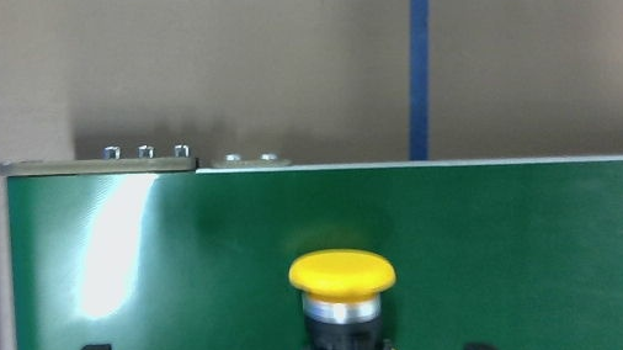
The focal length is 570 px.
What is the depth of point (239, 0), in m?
0.300
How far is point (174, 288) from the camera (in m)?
0.233
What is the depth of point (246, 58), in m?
0.301
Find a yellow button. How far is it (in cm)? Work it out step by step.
Pixel: (339, 274)
Opposite edges: (289, 275), (394, 275)
Apparent size = 394 - 289 = 105 px
Physical size ≈ 4.2 cm
Depth = focal length · physical size / apparent size = 570 · 4.2 / 105 = 22.8 cm
